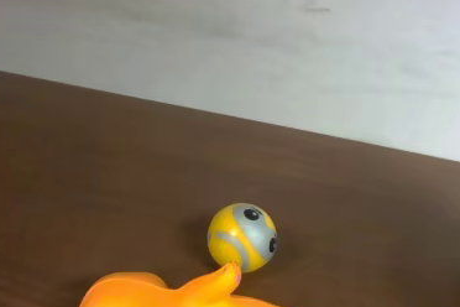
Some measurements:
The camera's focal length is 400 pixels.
the ball breadth: 54mm
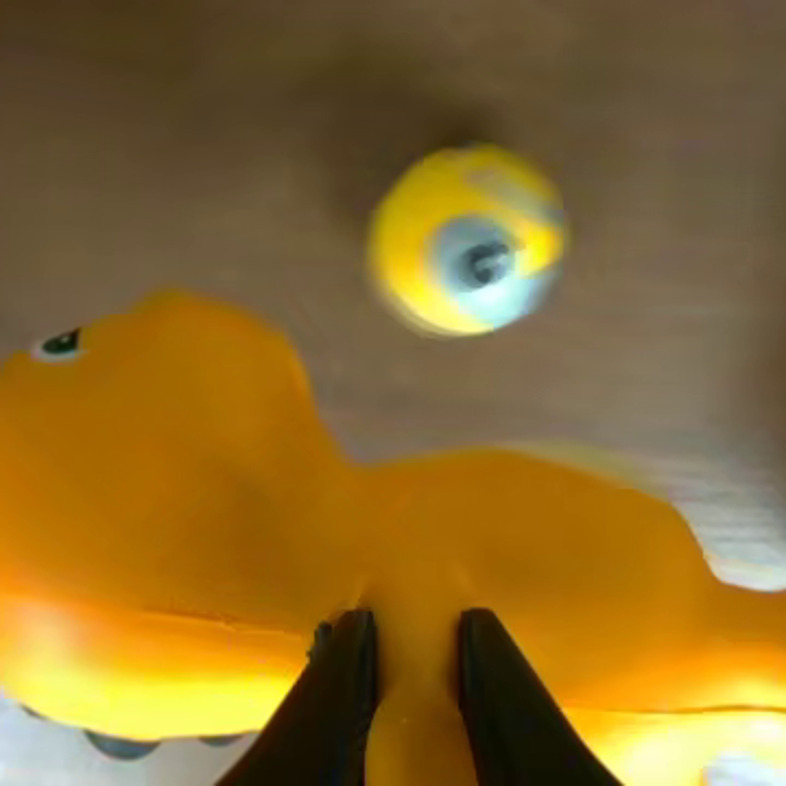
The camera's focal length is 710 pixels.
the yellow toy at (470, 217) breadth: 59mm
